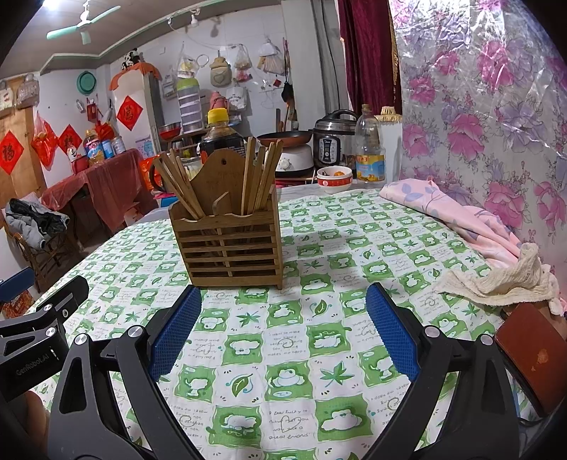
What distance separates point <430, 246> from the camera?
=> 33.5 cm
Given point <276, 312> and point <221, 133>, return the one closer to the camera.
=> Point <276, 312>
distance camera point <105, 162>
=> 132.9 cm
How far does point <140, 286> lie from the point of view of this shot?
=> 32.5 cm
How do point <139, 80> and point <160, 74> compare, which is closer to the camera?
=> Point <139, 80>
